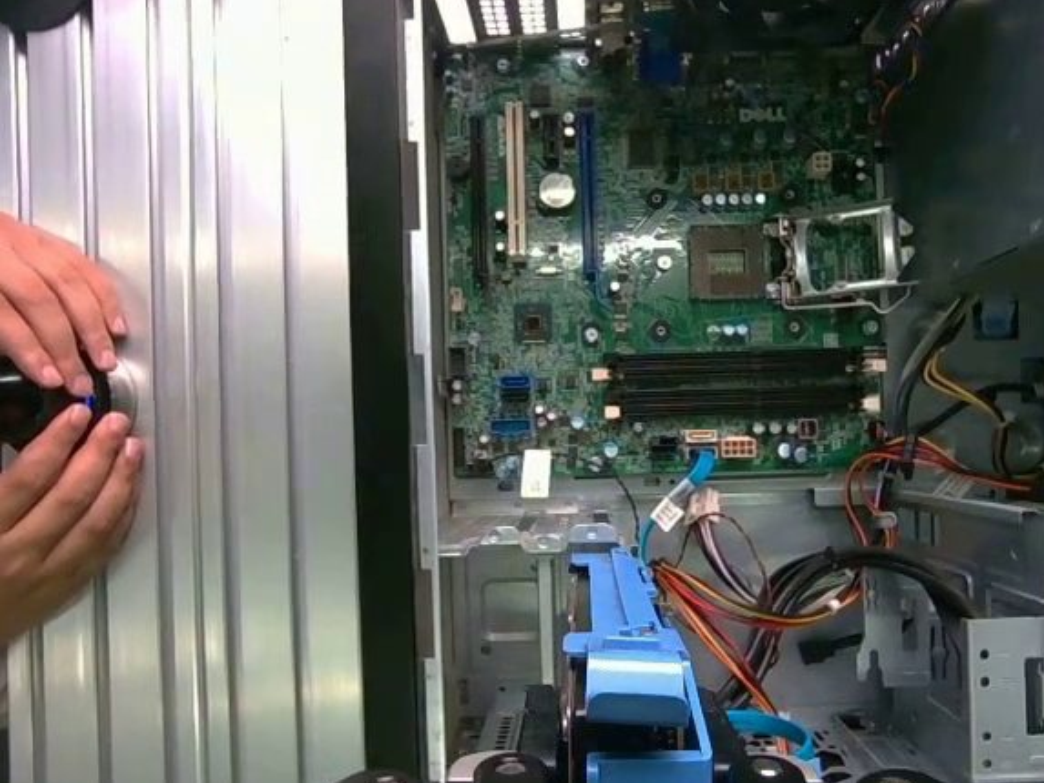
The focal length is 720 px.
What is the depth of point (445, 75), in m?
0.406
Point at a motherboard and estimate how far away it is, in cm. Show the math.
Position in the image: (625, 339)
Opposite edges: (662, 58), (665, 473)
Size in pixels = sqrt((665 - 662)^2 + (473 - 58)^2) = 415 px
True size ≈ 23.1 cm
Depth = focal length * true size / size in pixels = 720 * 23.1 / 415 = 40.1 cm
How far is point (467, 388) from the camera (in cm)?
40.6
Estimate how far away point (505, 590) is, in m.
0.421
